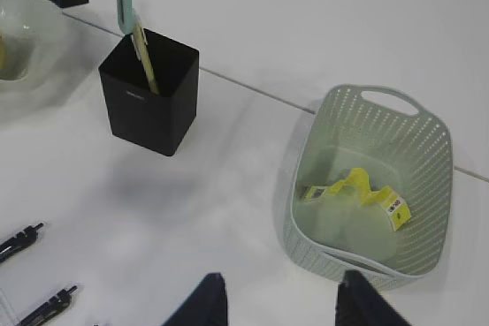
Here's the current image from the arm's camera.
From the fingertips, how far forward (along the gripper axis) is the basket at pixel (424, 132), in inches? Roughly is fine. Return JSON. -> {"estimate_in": 15}
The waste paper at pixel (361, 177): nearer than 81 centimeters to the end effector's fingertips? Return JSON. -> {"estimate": true}
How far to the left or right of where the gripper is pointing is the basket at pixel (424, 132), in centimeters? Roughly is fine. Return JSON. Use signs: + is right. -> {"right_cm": 17}
